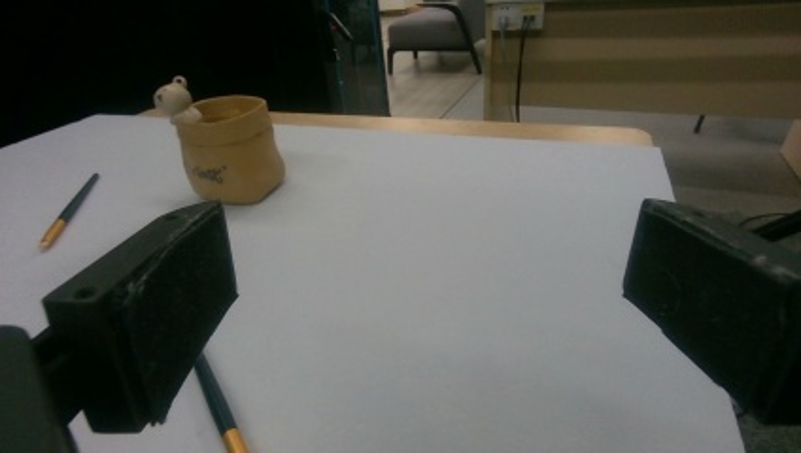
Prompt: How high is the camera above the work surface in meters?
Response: The camera is at 0.170 m.

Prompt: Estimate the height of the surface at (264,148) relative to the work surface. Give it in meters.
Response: It's 0.043 m up.

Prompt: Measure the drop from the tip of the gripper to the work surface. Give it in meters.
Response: The tips are 0.102 m up.

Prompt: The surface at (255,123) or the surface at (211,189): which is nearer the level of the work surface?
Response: The surface at (211,189) is lower.

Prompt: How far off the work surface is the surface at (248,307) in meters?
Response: Its height is 0.000 m.

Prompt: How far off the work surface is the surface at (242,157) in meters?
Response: Its height is 0.043 m.

